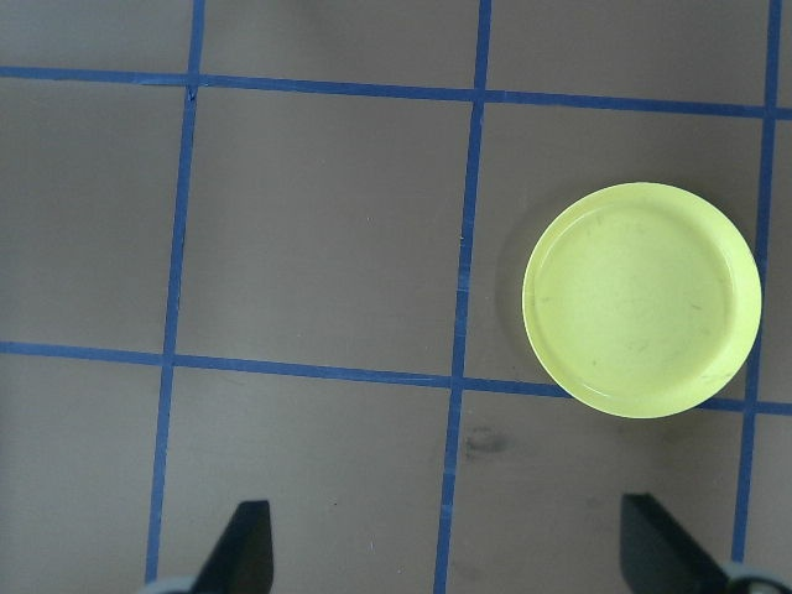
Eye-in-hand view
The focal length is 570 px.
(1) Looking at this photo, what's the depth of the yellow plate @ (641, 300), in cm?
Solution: About 46.3 cm.
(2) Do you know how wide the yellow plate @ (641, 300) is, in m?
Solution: About 0.185 m.
